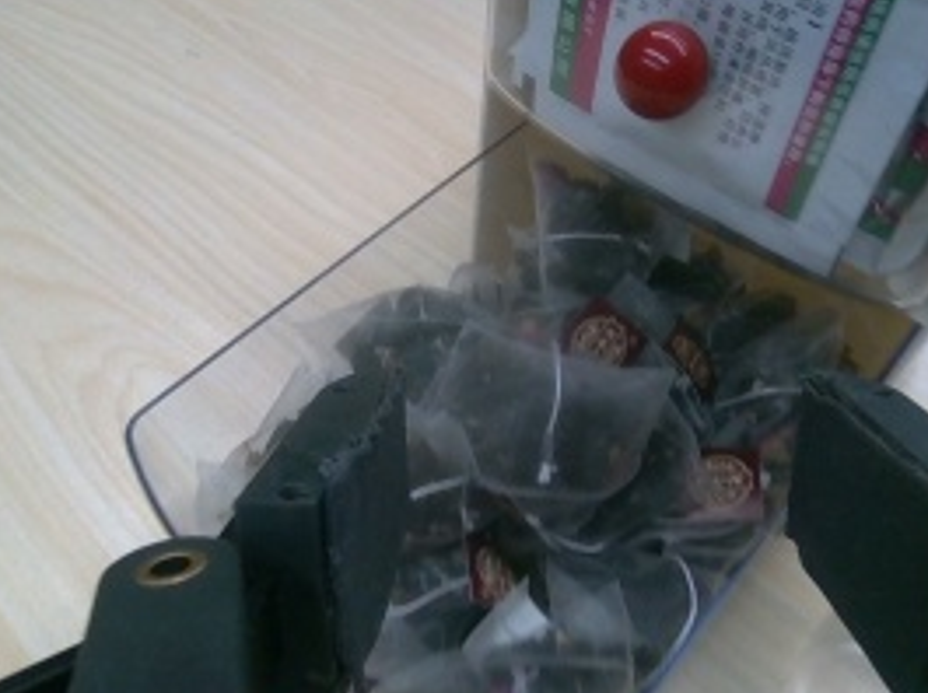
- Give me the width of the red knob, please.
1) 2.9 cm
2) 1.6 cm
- 2) 1.6 cm
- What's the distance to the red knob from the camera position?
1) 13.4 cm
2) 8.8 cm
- 1) 13.4 cm
